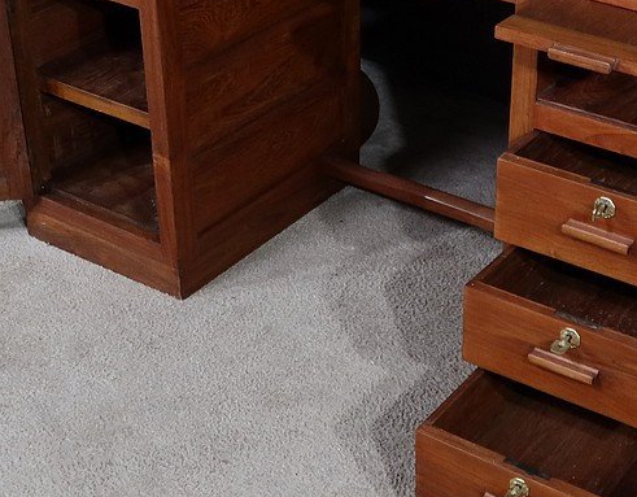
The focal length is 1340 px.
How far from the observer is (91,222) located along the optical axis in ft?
7.23

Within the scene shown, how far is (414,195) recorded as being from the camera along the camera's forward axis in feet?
7.44

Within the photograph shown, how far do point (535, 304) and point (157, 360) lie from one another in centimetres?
69

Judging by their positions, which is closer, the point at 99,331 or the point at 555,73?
the point at 555,73

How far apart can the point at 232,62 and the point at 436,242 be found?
0.47 metres

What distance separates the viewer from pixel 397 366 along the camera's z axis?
1.97m

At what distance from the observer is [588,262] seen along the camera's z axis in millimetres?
1490

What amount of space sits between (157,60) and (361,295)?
0.49m

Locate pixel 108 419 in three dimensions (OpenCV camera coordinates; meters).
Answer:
(-0.29, 0.24, 1.90)

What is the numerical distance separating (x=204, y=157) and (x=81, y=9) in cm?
35

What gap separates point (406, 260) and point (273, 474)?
0.54m

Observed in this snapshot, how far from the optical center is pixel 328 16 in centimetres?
225

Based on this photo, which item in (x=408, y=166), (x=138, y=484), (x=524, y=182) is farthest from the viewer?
(x=408, y=166)

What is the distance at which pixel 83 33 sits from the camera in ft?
7.30

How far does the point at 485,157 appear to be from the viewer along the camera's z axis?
2.51 m

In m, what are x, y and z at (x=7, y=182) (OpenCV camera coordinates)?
(-0.50, -0.11, 2.21)

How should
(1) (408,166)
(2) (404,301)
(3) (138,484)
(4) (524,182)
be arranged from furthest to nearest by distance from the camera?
(1) (408,166) → (2) (404,301) → (3) (138,484) → (4) (524,182)

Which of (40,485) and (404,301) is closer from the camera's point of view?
(40,485)

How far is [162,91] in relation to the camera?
6.48 ft

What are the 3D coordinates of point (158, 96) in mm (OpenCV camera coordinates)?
(-235, -224, 1986)

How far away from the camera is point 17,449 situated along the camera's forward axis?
1.85m

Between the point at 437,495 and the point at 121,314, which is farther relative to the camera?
the point at 121,314

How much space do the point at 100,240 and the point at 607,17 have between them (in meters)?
1.05
